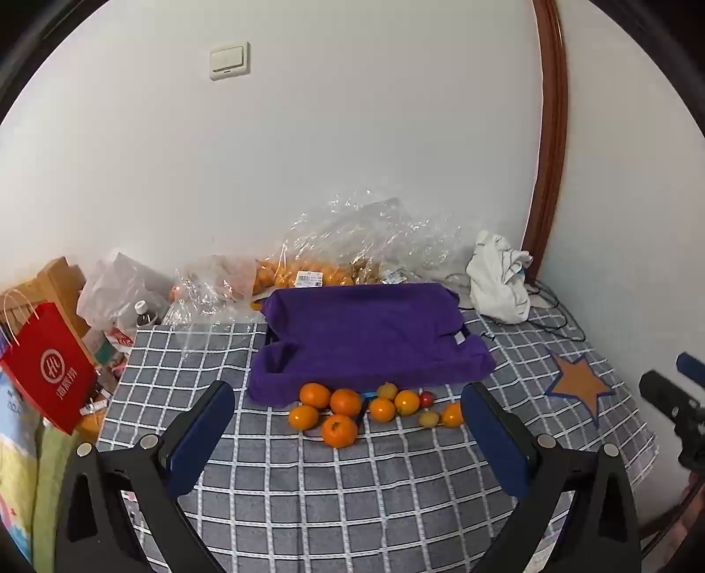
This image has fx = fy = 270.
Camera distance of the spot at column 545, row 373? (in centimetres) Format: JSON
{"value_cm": 37.0}

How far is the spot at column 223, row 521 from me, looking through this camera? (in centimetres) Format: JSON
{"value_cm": 20.4}

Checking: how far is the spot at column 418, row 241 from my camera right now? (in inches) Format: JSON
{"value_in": 23.3}

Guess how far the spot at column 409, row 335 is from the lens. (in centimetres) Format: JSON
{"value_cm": 45.5}

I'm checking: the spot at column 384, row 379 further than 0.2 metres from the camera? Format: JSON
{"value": true}

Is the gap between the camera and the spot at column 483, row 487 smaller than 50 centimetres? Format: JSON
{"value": true}

